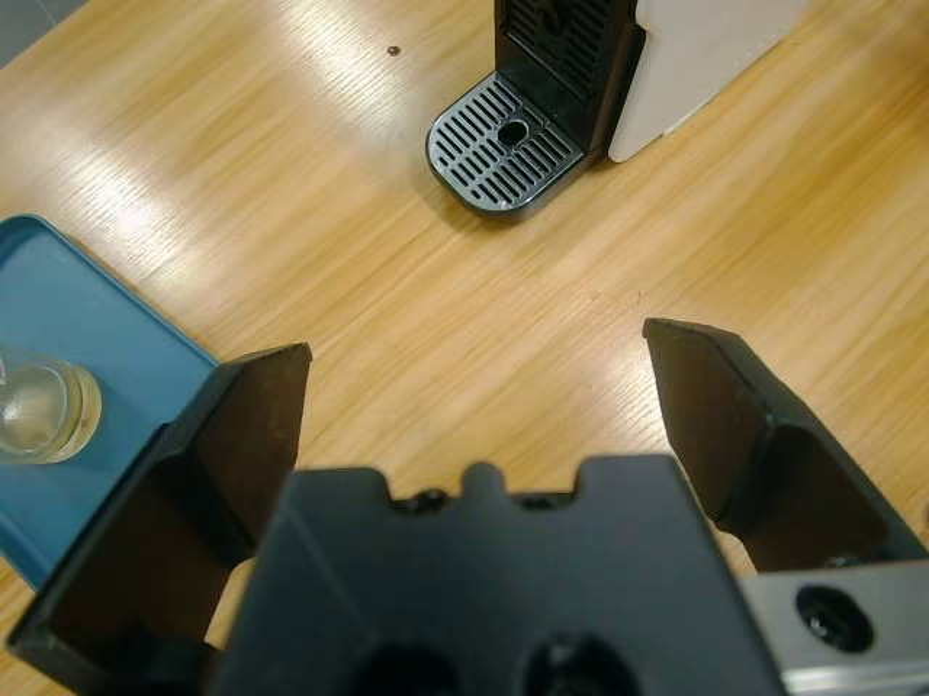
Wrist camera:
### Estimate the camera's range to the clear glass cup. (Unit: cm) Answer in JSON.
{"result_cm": 23}

